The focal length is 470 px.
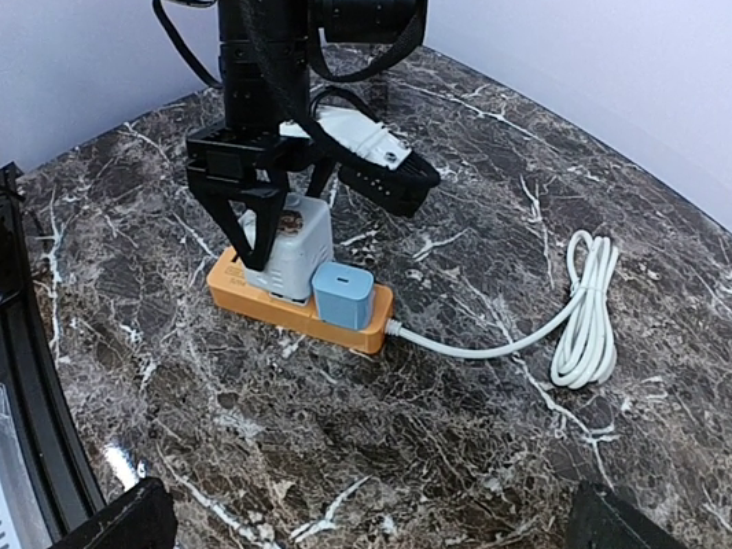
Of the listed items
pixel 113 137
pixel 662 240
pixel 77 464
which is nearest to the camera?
pixel 77 464

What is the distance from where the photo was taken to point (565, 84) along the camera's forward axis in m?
0.624

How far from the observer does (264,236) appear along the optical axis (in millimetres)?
300

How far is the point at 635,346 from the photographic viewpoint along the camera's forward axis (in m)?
0.380

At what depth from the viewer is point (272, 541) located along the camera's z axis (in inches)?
11.18

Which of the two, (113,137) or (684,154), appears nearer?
(684,154)

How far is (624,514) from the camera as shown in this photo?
0.074 metres

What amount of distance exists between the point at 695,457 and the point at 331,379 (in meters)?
0.316

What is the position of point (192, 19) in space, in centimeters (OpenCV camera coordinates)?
(-27.5, -40.3, 63.8)

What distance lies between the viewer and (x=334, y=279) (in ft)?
1.112

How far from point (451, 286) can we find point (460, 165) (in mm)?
185

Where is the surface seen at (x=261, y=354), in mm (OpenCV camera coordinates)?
(-87, 66, 381)

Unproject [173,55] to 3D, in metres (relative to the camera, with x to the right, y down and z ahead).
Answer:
(-0.310, -0.352, 0.661)

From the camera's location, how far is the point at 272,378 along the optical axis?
1.202 ft

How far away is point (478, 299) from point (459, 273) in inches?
1.32

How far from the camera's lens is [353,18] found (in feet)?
0.769

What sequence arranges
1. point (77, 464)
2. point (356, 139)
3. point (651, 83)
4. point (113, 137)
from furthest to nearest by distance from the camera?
point (113, 137)
point (651, 83)
point (77, 464)
point (356, 139)

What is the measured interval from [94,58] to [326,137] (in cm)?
55.4

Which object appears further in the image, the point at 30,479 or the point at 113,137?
the point at 113,137

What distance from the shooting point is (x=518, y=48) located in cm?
65.7

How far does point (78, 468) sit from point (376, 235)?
34.8 centimetres

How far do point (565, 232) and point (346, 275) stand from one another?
26.5 centimetres

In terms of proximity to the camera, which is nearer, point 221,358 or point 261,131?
point 261,131
